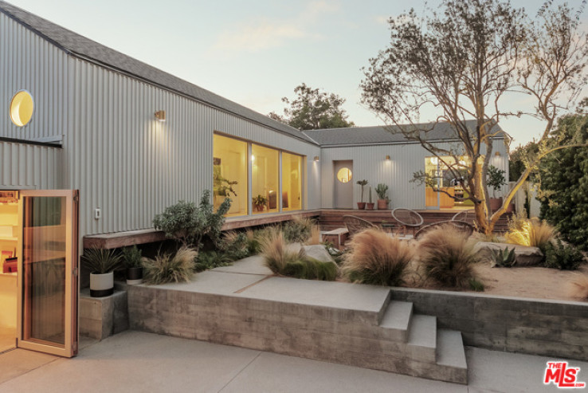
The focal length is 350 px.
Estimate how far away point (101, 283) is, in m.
4.082
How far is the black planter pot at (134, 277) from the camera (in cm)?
433.6
